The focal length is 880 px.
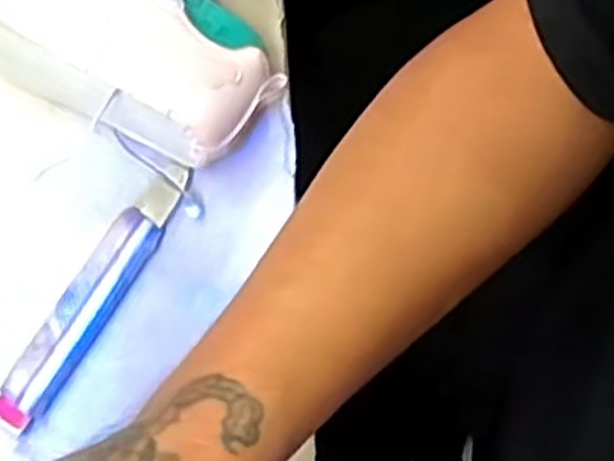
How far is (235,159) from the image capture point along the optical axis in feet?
1.665

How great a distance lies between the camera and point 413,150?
326mm

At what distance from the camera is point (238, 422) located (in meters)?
0.292

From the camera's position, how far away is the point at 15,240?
1.663 ft

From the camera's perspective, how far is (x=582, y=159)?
0.351 metres

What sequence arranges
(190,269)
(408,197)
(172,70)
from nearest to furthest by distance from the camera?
(408,197) → (172,70) → (190,269)

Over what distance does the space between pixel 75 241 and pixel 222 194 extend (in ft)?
0.280

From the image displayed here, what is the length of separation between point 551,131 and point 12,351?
1.040 ft

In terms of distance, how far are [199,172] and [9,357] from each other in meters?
0.141

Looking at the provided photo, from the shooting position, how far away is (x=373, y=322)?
31.7 centimetres

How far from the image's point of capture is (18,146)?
512mm

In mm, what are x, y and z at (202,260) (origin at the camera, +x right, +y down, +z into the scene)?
(-58, 16, 498)

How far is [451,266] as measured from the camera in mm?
331

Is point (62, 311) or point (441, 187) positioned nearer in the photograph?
point (441, 187)

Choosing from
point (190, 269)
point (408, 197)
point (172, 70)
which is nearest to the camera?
point (408, 197)

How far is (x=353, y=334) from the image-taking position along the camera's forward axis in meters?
0.313

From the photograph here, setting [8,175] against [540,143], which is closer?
[540,143]

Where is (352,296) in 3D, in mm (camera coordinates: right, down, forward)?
(16, 23, 315)

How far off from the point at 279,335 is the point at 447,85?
0.377 ft

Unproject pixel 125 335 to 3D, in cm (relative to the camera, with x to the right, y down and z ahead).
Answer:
(-9.9, 5.7, 49.7)

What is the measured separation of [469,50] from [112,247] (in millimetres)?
243

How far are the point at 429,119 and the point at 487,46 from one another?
0.038 metres
